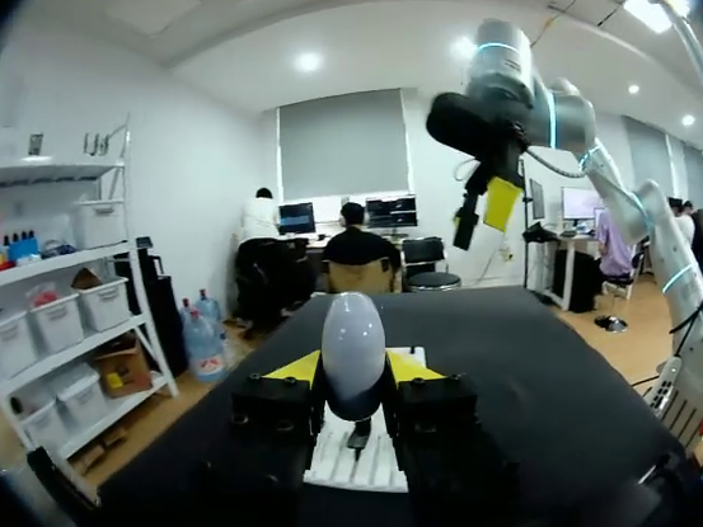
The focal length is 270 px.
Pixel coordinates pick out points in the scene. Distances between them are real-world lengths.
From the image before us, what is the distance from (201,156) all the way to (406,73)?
2.272 m

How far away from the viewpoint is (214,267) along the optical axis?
7.896ft

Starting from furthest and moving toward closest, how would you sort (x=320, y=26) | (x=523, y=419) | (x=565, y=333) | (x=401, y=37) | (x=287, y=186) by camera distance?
1. (x=287, y=186)
2. (x=401, y=37)
3. (x=320, y=26)
4. (x=565, y=333)
5. (x=523, y=419)

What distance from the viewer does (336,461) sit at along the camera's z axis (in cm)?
22.9

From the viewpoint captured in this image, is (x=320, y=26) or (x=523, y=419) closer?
(x=523, y=419)

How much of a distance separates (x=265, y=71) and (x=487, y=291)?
8.643ft

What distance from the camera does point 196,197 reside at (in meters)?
2.148

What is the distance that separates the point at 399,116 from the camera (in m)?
2.735

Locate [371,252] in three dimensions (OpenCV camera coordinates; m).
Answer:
(0.128, -0.072, 1.681)

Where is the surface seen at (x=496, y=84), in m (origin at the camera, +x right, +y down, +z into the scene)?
(0.170, -0.208, 0.227)

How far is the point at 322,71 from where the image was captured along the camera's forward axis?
218.4cm

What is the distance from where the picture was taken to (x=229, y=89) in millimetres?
2191

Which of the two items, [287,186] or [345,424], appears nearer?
[345,424]

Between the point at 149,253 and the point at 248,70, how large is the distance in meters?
1.877

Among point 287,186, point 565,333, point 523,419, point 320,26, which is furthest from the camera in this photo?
point 287,186

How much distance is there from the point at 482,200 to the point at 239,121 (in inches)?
117.51

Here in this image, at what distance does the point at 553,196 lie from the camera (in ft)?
7.833

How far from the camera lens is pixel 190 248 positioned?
2.091 metres

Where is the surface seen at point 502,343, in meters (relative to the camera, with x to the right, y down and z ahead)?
(0.287, 0.155, 0.436)

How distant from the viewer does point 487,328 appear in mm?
508

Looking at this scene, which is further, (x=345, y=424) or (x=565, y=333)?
(x=565, y=333)

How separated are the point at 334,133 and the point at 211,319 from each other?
244.1cm

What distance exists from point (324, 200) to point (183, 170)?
165.6 cm
